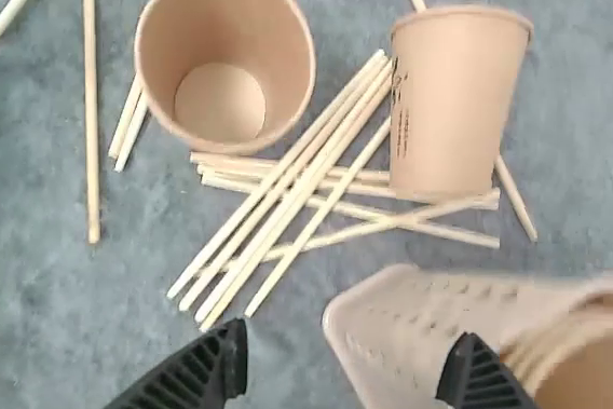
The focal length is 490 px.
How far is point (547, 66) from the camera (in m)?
0.33
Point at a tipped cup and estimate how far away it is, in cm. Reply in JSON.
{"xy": [458, 103], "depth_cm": 23.9}
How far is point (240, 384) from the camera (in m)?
0.12
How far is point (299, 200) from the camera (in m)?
0.29
